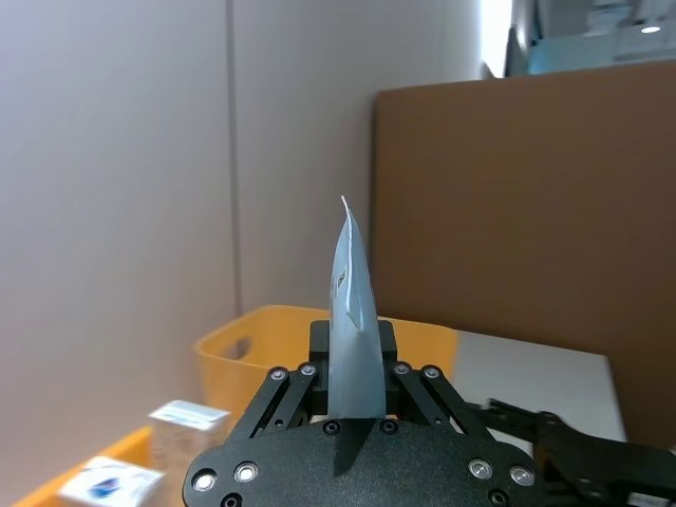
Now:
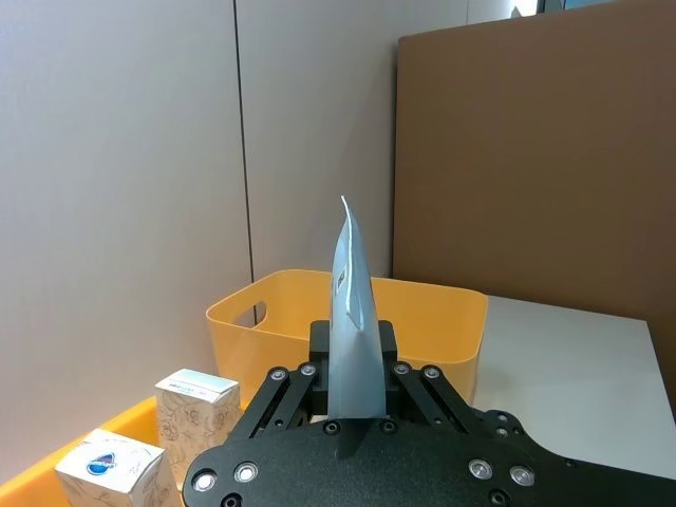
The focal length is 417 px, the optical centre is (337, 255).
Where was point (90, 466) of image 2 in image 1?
[93, 490]
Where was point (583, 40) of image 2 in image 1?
[539, 103]
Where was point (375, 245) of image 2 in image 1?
hidden
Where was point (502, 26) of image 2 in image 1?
[469, 87]
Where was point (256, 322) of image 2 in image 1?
[242, 355]
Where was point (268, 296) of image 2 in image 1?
[254, 330]
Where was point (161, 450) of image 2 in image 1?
[159, 474]
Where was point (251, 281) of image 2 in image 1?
[237, 316]
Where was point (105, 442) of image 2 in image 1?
[105, 468]
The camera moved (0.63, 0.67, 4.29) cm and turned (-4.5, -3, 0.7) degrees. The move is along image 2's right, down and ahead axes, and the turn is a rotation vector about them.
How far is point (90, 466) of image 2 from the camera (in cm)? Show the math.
Match in image 1: (93, 490)
Lens distortion: small
Corrected for the turn = (93, 490) rotated by (4.5, 3, -0.7) degrees = (133, 445)
Shift in x = 133 - 90 = 43 px
Pixels from centre = 133 - 337 = -204 px
Depth = (focal length * move right - pixels from centre * move ahead) / shift = (417 * 0.63 - (-204) * 4.29) / 43 = (262.71 - (-875.16)) / 43 = 1137.87 / 43 = 26.5 cm
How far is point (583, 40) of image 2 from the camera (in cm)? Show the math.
Match in image 1: (539, 103)
Lens distortion: small
Corrected for the turn = (539, 103) rotated by (4.5, 3, -0.7) degrees = (572, 57)
Shift in y = 57 - 40 = 17 px
Pixels from centre = 57 - 255 = -198 px
Depth = (focal length * move down - pixels from centre * move ahead) / shift = (417 * 0.67 - (-198) * 4.29) / 17 = (279.39 - (-849.42)) / 17 = 1128.81 / 17 = 66.4 cm
